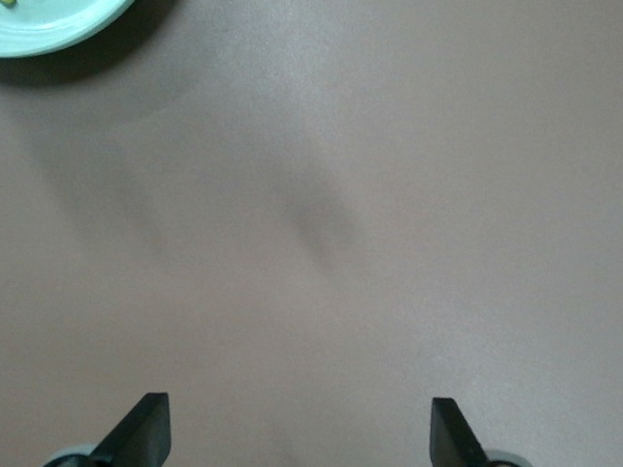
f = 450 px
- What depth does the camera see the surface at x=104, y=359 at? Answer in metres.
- The camera is 0.280 m from the surface at x=104, y=359.
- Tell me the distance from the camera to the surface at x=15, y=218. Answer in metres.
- I'd estimate 0.280 m.
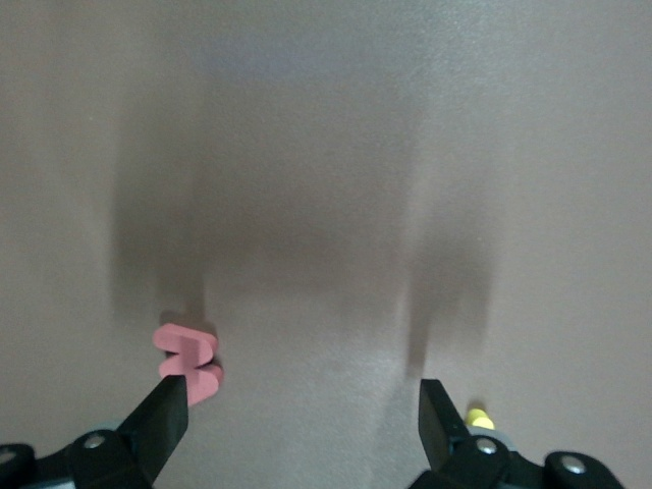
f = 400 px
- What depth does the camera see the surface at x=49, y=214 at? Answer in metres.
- The camera is 0.163 m from the surface at x=49, y=214.
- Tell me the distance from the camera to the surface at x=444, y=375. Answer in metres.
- I'd estimate 0.165 m.
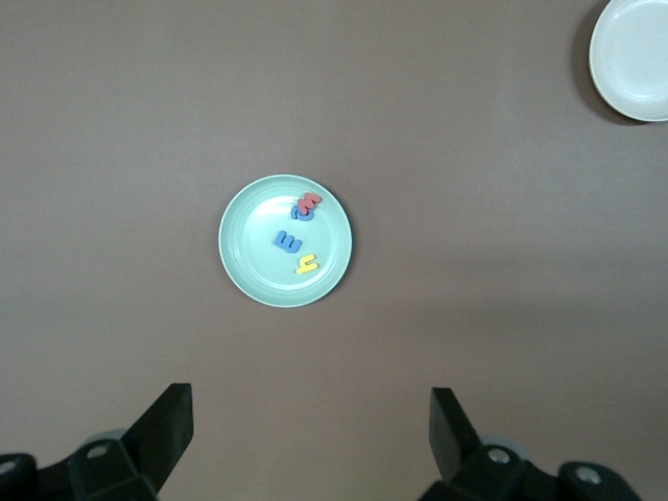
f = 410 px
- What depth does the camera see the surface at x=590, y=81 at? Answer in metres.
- The camera is 0.596 m from the surface at x=590, y=81.
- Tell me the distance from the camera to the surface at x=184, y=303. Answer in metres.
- I'd estimate 0.646 m.
